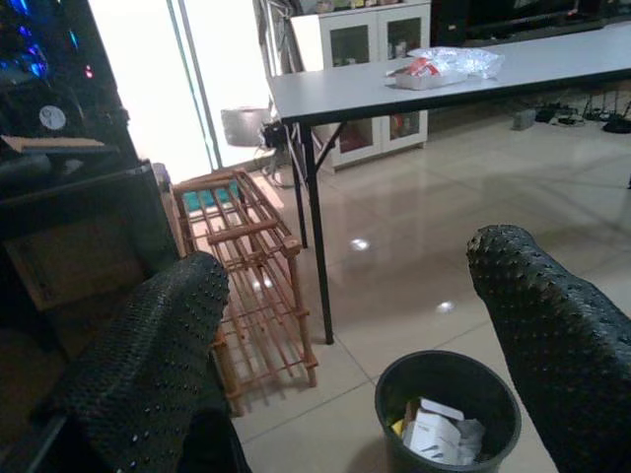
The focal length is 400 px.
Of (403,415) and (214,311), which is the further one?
(403,415)

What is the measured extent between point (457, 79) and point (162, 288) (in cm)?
101.0

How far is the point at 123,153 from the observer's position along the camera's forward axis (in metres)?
0.779

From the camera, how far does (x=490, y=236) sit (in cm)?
9.2

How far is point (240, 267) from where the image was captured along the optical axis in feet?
2.945

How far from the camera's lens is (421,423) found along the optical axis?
30.59 inches

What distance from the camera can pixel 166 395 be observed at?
70mm

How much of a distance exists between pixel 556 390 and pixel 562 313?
0.013 m

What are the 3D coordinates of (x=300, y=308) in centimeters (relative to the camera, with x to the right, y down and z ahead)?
(-4.6, 17.0, 93.3)

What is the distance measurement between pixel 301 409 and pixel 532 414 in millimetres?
1015

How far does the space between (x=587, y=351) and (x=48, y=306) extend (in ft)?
3.162

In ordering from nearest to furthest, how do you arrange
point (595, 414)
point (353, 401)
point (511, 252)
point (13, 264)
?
1. point (595, 414)
2. point (511, 252)
3. point (13, 264)
4. point (353, 401)

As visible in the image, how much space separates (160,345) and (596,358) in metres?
0.069

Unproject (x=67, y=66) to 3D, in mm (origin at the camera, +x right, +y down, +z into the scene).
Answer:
(-665, -447, 1050)

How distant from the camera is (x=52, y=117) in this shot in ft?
2.777

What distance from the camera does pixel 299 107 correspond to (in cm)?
92.7

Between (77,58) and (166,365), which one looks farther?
(77,58)

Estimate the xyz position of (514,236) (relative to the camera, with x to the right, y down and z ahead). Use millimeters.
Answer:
(42, 0, 87)

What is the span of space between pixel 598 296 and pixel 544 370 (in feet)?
0.052

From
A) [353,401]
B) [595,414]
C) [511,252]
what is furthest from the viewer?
[353,401]

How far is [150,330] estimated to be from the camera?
2.56 inches

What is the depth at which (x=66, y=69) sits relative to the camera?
1.051m

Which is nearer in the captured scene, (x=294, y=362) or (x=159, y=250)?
(x=159, y=250)
